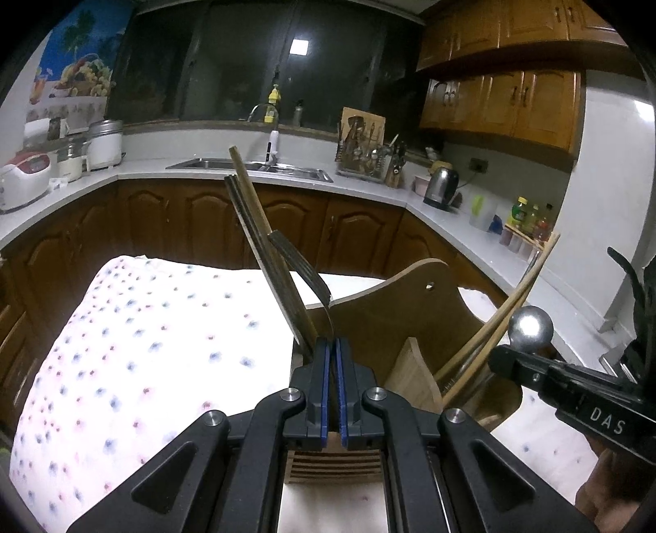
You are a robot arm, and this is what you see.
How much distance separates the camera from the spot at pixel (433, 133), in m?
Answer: Depth: 1.699 m.
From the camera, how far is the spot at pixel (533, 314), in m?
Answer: Roughly 0.144 m from the viewpoint.
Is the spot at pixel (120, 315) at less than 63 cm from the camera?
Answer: Yes.
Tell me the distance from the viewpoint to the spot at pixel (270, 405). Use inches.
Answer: It's about 2.9 in away.
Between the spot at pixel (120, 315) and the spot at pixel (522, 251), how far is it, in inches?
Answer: It comes to 46.7 in.
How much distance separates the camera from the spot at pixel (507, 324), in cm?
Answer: 16.3 cm or so.
